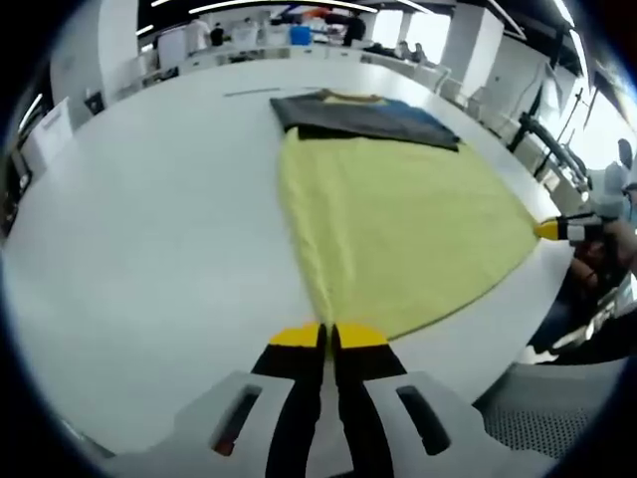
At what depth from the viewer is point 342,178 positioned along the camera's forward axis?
197 millimetres

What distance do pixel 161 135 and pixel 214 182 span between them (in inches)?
7.97

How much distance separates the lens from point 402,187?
20.2 centimetres

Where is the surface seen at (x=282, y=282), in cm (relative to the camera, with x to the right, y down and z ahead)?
(-2.9, 3.1, 13.3)

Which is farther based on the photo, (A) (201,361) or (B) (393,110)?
(B) (393,110)

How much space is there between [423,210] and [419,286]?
0.081 m

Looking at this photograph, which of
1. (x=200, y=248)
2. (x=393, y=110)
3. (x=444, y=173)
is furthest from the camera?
(x=393, y=110)

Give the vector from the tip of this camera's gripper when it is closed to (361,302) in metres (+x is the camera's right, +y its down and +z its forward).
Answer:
(0.025, -0.007, 0.005)

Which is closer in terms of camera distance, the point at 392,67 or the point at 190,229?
the point at 190,229

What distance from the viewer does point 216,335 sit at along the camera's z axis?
106mm

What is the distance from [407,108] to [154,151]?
1.550ft

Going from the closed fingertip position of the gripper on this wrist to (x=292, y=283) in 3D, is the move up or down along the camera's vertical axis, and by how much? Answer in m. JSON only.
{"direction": "up", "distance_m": 0.019}

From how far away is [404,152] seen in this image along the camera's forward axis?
0.247 m

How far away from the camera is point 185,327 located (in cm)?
10.4

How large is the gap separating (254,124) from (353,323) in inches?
10.80

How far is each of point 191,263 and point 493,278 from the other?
0.257 m

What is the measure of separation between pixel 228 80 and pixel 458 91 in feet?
11.569

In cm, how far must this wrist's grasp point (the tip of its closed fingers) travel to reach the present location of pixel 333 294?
1.6

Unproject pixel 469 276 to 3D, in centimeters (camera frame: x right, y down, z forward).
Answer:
(12.3, 3.6, 15.0)

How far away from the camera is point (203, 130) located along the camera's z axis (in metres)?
0.243

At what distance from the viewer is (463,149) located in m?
0.302

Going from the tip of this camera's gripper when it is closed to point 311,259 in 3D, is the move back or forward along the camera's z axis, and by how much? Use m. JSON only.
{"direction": "forward", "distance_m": 0.020}

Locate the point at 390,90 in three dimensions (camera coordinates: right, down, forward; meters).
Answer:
(0.183, -0.412, 0.480)

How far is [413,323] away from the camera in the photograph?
0.407 feet

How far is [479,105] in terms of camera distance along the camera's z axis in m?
2.116

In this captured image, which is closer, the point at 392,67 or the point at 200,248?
the point at 200,248

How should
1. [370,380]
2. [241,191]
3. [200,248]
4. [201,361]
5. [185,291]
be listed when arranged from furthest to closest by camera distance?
[241,191] > [200,248] > [185,291] > [201,361] > [370,380]
